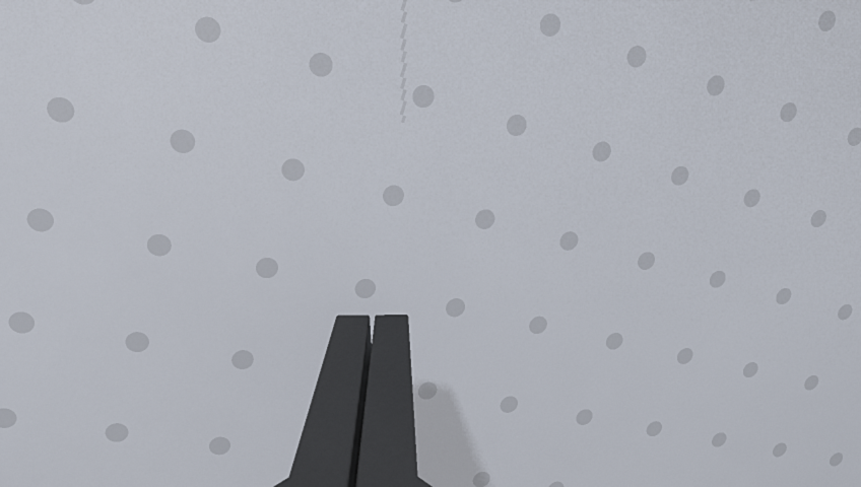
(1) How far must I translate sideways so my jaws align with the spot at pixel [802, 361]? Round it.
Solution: 10 cm right
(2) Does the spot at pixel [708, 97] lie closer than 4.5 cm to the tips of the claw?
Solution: nope
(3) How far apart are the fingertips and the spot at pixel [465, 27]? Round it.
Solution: roughly 6 cm
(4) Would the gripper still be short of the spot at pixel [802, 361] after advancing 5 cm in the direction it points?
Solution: nope
